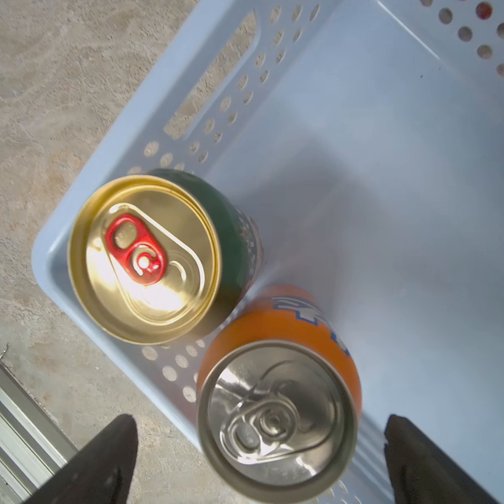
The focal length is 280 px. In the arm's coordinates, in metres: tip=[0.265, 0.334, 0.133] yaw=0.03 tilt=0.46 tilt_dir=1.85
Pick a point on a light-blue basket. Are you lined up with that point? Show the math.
Light-blue basket: at (455, 193)
Going straight down, the gripper lands at: (262, 424)
Error right in the picture ≈ 0.115 m
Error up in the picture ≈ 0.096 m
Picture right, in the arm's axes = (cos(yaw), sin(yaw)) = (cos(0.03), sin(0.03)) = (1.000, 0.030)
Picture up, in the arm's axes = (-sin(yaw), cos(yaw)) = (-0.030, 1.000)
Move = error right × picture right + error up × picture up = 0.115 × (1.000, 0.030) + 0.096 × (-0.030, 1.000) = (0.112, 0.099) m
Goal = tip + move = (0.265, 0.334) + (0.112, 0.099) = (0.377, 0.433) m
Length of the move = √(0.112² + 0.099²) = 0.149 m
Lined up (within 0.02 m)? 0.149 ≥ 0.02, so no
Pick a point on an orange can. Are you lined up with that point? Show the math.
Orange can: at (279, 389)
Going straight down, the gripper lands at: (262, 424)
Error right in the picture ≈ 0.005 m
Error up in the picture ≈ 0.011 m
Picture right, in the arm's axes = (cos(yaw), sin(yaw)) = (cos(0.03), sin(0.03)) = (1.000, 0.030)
Picture up, in the arm's axes = (-sin(yaw), cos(yaw)) = (-0.030, 1.000)
Move = error right × picture right + error up × picture up = 0.005 × (1.000, 0.030) + 0.011 × (-0.030, 1.000) = (0.005, 0.011) m
Goal = tip + move = (0.265, 0.334) + (0.005, 0.011) = (0.270, 0.345) m
Length of the move = √(0.005² + 0.011²) = 0.012 m
Lined up (within 0.02 m)? 0.012 < 0.02, so yes
